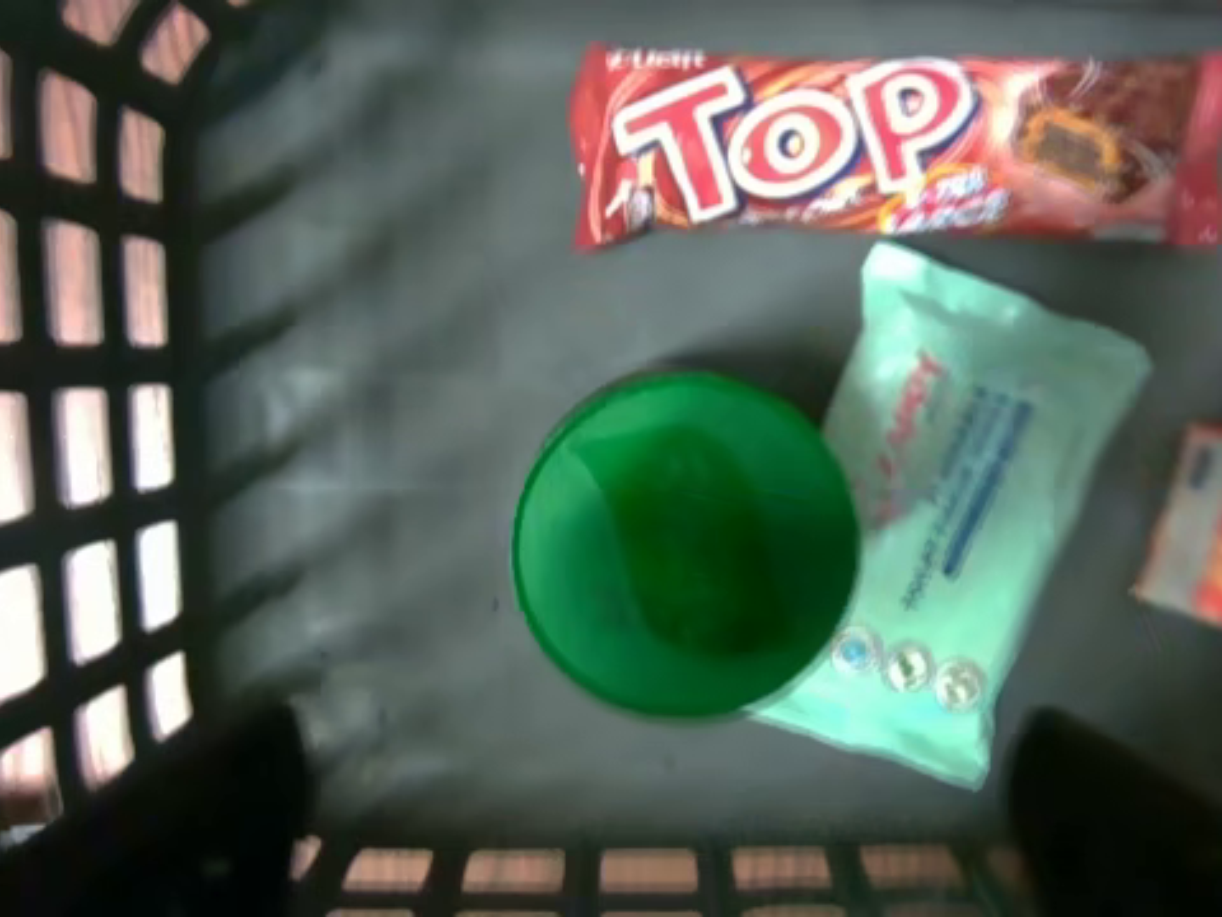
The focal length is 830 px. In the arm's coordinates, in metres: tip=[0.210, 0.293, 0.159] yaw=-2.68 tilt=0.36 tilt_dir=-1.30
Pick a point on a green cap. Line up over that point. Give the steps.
Green cap: pixel (683, 538)
Spot straight below the gripper: (624, 614)
Offset right in the picture ≈ 0.010 m
Offset up in the picture ≈ 0.014 m
Picture right, in the arm's axes = (cos(yaw), sin(yaw)) = (cos(-2.68), sin(-2.68)) = (-0.895, -0.445)
Picture up, in the arm's axes = (-sin(yaw), cos(yaw)) = (0.445, -0.895)
Move = offset right * picture right + offset up * picture up = 0.010 * (-0.895, -0.445) + 0.014 * (0.445, -0.895) = (-0.003, -0.017) m
Goal = tip + move = (0.210, 0.293) + (-0.003, -0.017) = (0.207, 0.276) m
Distance to move = sqrt((-0.003)^2 + (-0.017)^2) = 0.017 m
Lined up to begin with (within 0.02 m)? 0.017 < 0.02, so yes
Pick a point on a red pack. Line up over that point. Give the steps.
Red pack: pixel (915, 143)
Spot straight below the gripper: (624, 614)
Offset right in the picture ≈ 0.075 m
Offset up in the picture ≈ 0.102 m
Picture right, in the arm's axes = (cos(yaw), sin(yaw)) = (cos(-2.68), sin(-2.68)) = (-0.895, -0.445)
Picture up, in the arm's axes = (-sin(yaw), cos(yaw)) = (0.445, -0.895)
Move = offset right * picture right + offset up * picture up = 0.075 * (-0.895, -0.445) + 0.102 * (0.445, -0.895) = (-0.022, -0.125) m
Goal = tip + move = (0.210, 0.293) + (-0.022, -0.125) = (0.188, 0.168) m
Distance to move = sqrt((-0.022)^2 + (-0.125)^2) = 0.127 m
Lined up to begin with (within 0.02 m)? 0.127 >= 0.02, so no
